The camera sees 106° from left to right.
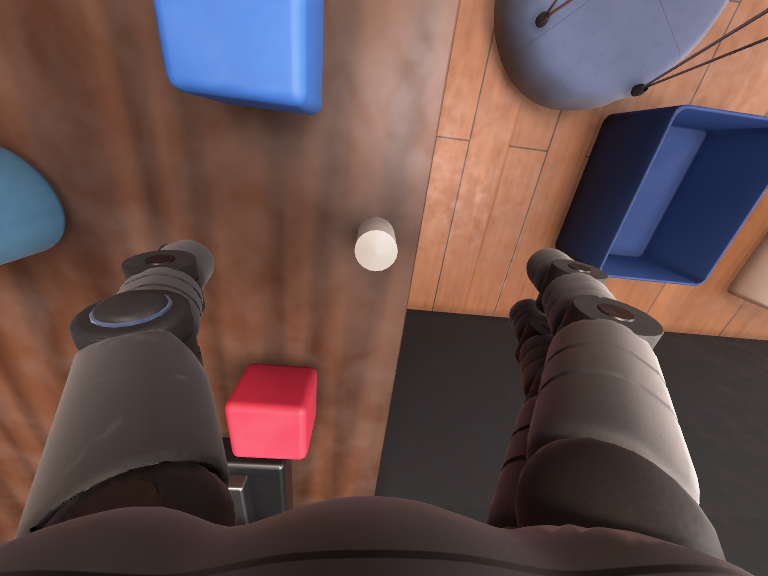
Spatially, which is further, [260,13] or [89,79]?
[89,79]

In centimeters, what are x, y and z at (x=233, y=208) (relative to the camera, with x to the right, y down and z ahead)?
(-10.1, -5.3, 19.5)

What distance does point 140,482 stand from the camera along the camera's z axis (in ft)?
0.148

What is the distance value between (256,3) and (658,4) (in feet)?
3.513

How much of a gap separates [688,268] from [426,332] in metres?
0.931

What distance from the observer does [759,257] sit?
1.177m

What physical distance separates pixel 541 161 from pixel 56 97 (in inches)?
46.63

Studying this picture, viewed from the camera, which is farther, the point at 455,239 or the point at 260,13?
the point at 455,239

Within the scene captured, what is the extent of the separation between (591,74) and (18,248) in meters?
1.085

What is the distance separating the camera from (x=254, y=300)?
0.742 feet

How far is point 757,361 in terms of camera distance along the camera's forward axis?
1.221 m

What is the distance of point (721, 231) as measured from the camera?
92.3cm

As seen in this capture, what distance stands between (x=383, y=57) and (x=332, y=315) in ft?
0.564

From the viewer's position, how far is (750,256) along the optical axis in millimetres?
1206

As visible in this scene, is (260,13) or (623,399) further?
(260,13)

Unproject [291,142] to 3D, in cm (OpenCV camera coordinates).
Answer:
(-5.7, -8.9, 17.8)

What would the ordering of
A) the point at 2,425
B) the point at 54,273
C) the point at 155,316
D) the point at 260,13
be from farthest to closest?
1. the point at 2,425
2. the point at 54,273
3. the point at 260,13
4. the point at 155,316

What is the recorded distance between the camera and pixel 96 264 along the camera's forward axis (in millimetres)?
210

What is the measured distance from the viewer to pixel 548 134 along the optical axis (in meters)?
0.987

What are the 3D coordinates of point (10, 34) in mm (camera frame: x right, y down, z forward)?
(-196, -133, 153)

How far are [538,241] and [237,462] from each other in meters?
1.212

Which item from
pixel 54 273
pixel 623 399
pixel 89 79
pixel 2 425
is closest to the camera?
pixel 623 399

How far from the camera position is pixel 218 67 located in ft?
0.397
